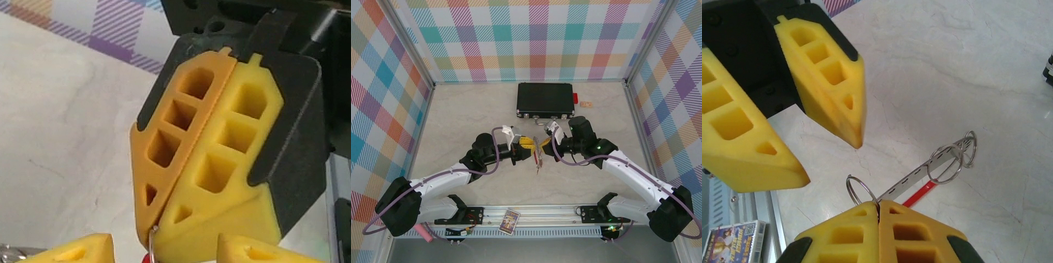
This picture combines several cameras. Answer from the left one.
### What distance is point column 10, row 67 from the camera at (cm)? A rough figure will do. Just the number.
55

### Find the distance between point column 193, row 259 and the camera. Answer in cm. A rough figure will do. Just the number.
12

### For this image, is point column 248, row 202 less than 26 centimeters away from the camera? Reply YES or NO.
YES.

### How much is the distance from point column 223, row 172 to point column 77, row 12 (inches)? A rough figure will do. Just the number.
27

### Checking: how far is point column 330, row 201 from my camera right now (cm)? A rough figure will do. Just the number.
53

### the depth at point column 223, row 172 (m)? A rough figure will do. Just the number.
0.12

